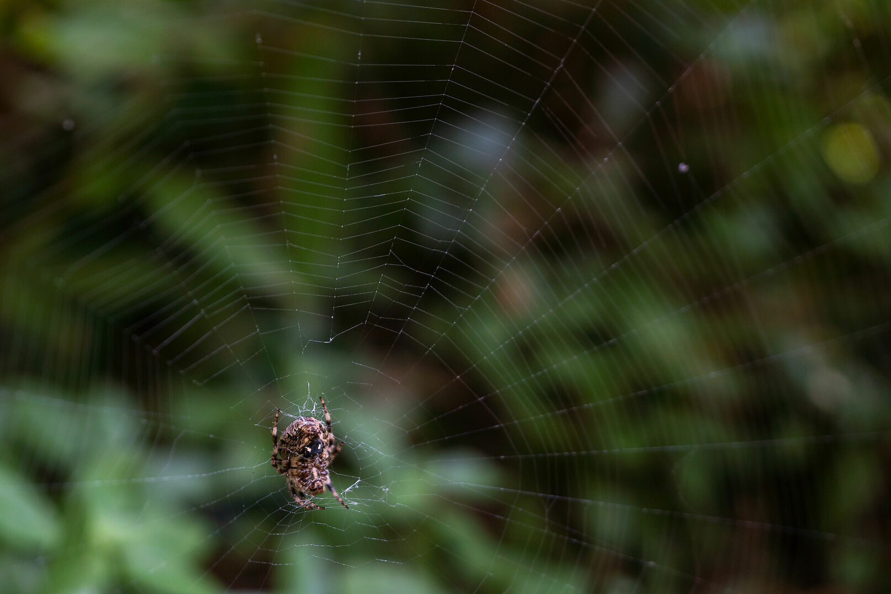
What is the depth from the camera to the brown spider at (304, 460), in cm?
24.0
